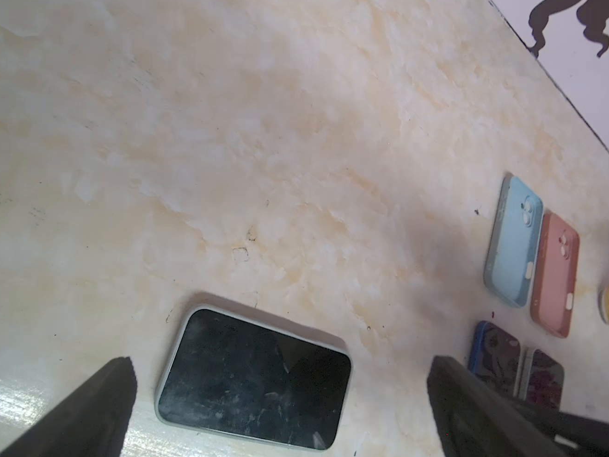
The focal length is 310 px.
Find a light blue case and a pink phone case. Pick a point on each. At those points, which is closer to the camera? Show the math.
Light blue case: pixel (513, 234), depth ≈ 40.4 cm
Pink phone case: pixel (560, 241), depth ≈ 44.7 cm
Depths: 40.4 < 44.7
Answer: light blue case
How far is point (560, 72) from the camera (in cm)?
53.3
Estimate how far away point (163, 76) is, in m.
0.240
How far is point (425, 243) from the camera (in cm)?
33.7
